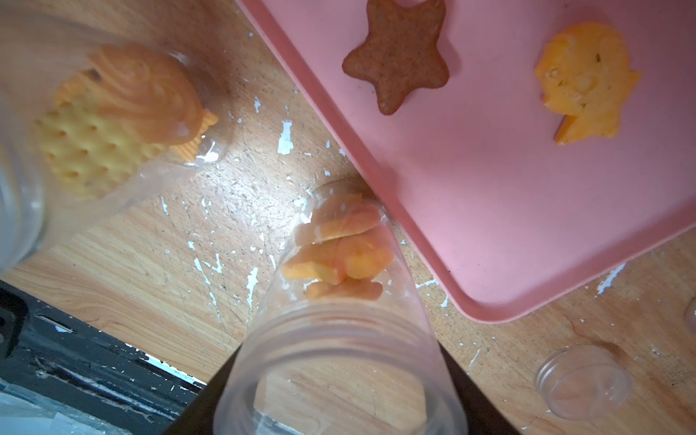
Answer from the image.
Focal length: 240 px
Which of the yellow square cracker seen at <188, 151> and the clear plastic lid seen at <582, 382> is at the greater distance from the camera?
The clear plastic lid.
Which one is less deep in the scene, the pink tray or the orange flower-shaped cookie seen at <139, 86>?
Pretty sure it's the orange flower-shaped cookie.
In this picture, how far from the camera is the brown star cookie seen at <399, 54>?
Its depth is about 119 mm.
